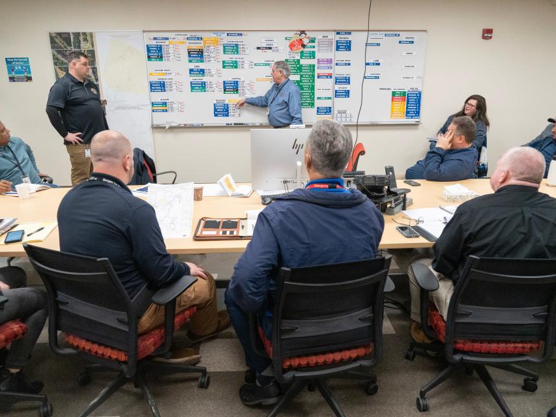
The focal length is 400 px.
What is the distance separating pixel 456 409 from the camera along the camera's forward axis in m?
1.87

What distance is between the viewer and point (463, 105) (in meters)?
4.84

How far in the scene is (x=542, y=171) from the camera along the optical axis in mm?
1705

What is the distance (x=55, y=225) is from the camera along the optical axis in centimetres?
224

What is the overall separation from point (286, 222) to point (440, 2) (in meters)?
4.25

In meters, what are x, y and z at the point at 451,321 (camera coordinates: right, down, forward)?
(0.71, 0.47, 1.65)

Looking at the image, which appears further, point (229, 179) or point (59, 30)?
point (59, 30)

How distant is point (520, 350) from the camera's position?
65.5 inches

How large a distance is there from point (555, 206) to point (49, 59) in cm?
496

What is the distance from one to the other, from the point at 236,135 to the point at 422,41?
2.42m

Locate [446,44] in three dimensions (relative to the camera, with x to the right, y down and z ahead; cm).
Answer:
(196, -190, 464)

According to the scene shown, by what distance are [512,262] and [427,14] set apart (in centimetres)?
397

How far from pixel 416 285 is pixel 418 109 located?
332 cm

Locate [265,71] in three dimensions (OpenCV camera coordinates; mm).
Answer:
(-142, -1582, 4644)

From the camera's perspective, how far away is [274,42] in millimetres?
4544

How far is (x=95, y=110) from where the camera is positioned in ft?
13.9

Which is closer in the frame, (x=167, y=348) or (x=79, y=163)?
(x=167, y=348)

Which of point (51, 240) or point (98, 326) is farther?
point (51, 240)

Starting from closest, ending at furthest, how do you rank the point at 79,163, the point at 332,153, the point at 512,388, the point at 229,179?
1. the point at 332,153
2. the point at 512,388
3. the point at 229,179
4. the point at 79,163

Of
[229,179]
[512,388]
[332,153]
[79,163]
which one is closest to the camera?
[332,153]

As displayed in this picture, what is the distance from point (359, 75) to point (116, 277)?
13.2ft

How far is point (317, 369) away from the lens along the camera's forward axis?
155cm

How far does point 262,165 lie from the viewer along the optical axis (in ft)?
8.46
